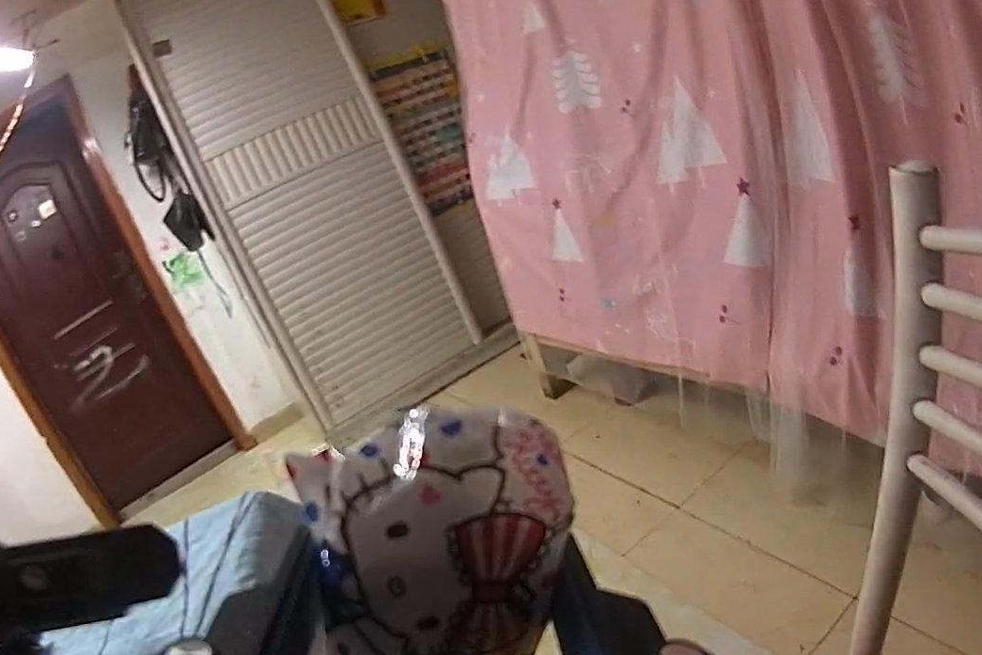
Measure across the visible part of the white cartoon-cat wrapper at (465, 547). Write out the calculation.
Real span ≈ 4.7 cm
Opposite edges: (320, 578), (569, 526)
Span in pixels = √((569 − 320)² + (578 − 526)²) = 254 px
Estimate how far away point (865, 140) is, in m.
0.671
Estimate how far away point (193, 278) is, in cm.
245.0
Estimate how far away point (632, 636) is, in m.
0.083
